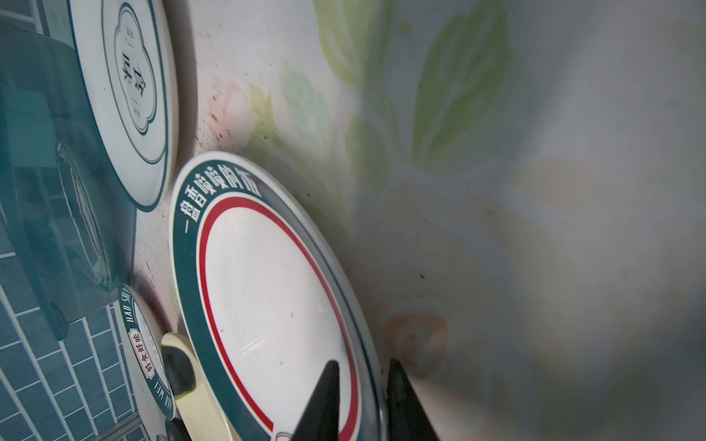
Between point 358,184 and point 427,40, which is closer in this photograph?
point 427,40

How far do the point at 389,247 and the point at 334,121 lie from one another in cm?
4.9

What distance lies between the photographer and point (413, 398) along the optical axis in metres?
0.07

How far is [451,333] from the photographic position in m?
0.08

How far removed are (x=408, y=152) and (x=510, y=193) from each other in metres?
0.03

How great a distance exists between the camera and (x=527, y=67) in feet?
0.19

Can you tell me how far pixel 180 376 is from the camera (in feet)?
0.90

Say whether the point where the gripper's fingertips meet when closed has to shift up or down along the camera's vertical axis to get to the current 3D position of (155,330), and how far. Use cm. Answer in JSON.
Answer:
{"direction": "down", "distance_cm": 5.8}

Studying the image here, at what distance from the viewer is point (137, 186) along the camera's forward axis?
0.22 metres

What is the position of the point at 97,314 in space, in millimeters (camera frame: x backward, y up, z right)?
(-589, -187, -622)

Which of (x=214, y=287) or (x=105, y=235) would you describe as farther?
(x=105, y=235)

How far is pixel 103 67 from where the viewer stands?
215 mm

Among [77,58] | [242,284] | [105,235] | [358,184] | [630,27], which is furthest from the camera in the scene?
[105,235]

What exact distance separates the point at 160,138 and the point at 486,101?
0.689 ft

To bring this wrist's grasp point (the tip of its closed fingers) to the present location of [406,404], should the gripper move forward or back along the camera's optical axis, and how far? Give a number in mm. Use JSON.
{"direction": "back", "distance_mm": 23}

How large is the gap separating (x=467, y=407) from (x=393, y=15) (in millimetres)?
121

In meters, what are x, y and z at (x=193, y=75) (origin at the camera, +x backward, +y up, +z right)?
(-0.145, 0.084, -0.096)

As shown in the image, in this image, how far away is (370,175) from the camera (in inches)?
3.53

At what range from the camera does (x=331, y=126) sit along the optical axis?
0.312 ft

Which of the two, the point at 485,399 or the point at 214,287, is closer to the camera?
the point at 485,399

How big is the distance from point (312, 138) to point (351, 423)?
11.5 centimetres

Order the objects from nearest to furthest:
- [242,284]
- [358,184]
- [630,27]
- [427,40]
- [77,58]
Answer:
[630,27]
[427,40]
[358,184]
[242,284]
[77,58]

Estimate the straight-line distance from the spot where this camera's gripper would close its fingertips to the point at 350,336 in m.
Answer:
0.02

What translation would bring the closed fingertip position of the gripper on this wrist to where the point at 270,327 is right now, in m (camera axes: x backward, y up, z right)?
(-0.041, 0.000, -0.047)

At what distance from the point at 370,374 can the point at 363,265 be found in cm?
3.6

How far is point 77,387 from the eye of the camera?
24.52 inches

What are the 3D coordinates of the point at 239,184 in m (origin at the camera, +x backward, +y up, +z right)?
(-0.112, 0.019, -0.053)
